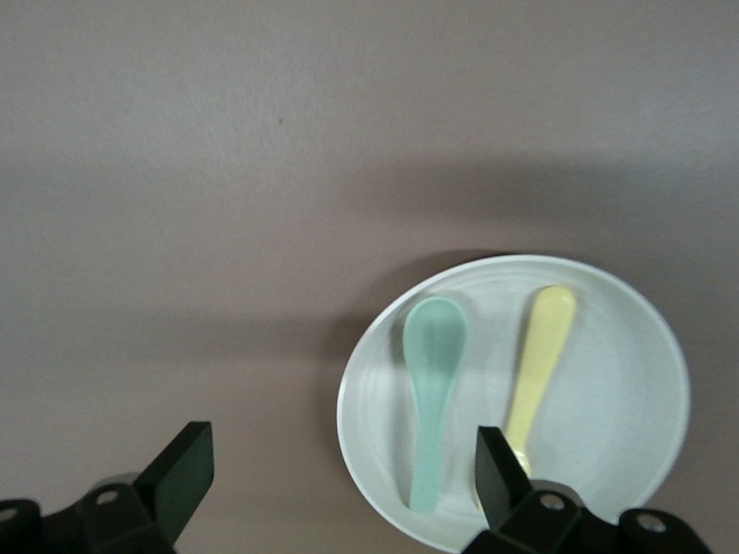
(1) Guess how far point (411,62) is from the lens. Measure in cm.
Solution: Roughly 23.1 centimeters.
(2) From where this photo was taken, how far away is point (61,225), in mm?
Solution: Roughly 255 millimeters.
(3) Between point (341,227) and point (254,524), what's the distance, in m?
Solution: Roughly 0.216 meters.
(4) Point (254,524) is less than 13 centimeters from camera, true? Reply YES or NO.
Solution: NO.
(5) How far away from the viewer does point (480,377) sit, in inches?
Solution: Roughly 10.8 inches.
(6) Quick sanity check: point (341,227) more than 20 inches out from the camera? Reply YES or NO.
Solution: NO.
